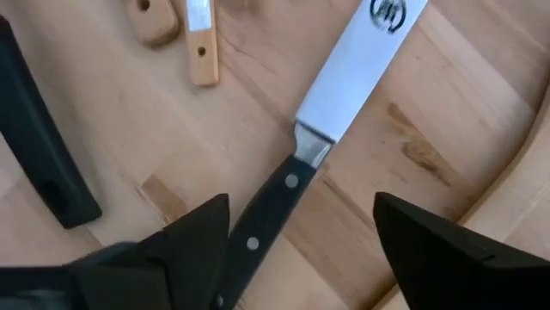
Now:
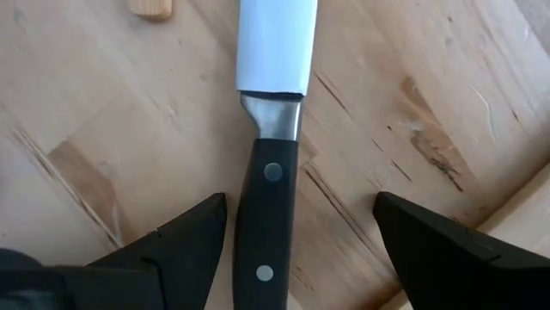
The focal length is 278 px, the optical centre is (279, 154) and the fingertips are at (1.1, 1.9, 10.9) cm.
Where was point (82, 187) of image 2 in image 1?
[164, 206]
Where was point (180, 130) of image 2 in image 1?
[230, 161]
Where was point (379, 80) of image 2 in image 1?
[370, 108]
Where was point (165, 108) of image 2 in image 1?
[219, 147]
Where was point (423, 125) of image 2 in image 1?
[409, 137]
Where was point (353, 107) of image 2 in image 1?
[354, 130]
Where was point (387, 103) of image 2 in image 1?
[379, 125]
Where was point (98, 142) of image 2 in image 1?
[174, 174]
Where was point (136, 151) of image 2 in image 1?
[200, 178]
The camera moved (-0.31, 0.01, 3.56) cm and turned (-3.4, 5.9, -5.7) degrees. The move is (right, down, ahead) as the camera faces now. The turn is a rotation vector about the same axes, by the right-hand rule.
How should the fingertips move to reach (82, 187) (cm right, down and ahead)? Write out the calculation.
In image 1: (164, 206)
Lens distortion: small
With the camera's turn undone = (164, 206) rotated by (3.4, -5.9, 5.7) degrees = (126, 178)
Parallax in x = 126 - 82 = 44 px
Pixels from centre = 126 - 279 = -153 px
Depth = (focal length * move right - pixels from centre * move ahead) / parallax = (278 * (-0.31) - (-153) * 3.56) / 44 = (-86.18 - (-544.68)) / 44 = 458.5 / 44 = 10.4 cm
Right of the camera = (x - centre x) * depth / focal length = (82 - 279) * 10.4 / 278 = -7.4 cm
Down from the camera = (y - centre y) * depth / focal length = (187 - 154) * 10.4 / 278 = 1.2 cm
Offset = (right, down, depth) - fingertips = (-7.4, 1.2, 10.4) - (1.1, 1.9, 10.9) = (-8.5, -0.7, -0.5) cm
Would closing now pinch that exact spot? no
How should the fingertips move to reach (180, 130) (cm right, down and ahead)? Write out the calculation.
In image 1: (230, 161)
Lens distortion: small
With the camera's turn undone = (230, 161) rotated by (3.4, -5.9, 5.7) degrees = (200, 138)
Parallax in x = 200 - 180 = 20 px
Pixels from centre = 200 - 279 = -79 px
Depth = (focal length * move right - pixels from centre * move ahead) / parallax = (278 * (-0.31) - (-79) * 3.56) / 20 = (-86.18 - (-281.24)) / 20 = 195.06 / 20 = 9.8 cm
Right of the camera = (x - centre x) * depth / focal length = (180 - 279) * 9.8 / 278 = -3.5 cm
Down from the camera = (y - centre y) * depth / focal length = (130 - 154) * 9.8 / 278 = -0.8 cm
Offset = (right, down, depth) - fingertips = (-3.5, -0.8, 9.8) - (1.1, 1.9, 10.9) = (-4.6, -2.7, -1.1) cm
Would closing now pinch that exact spot? no
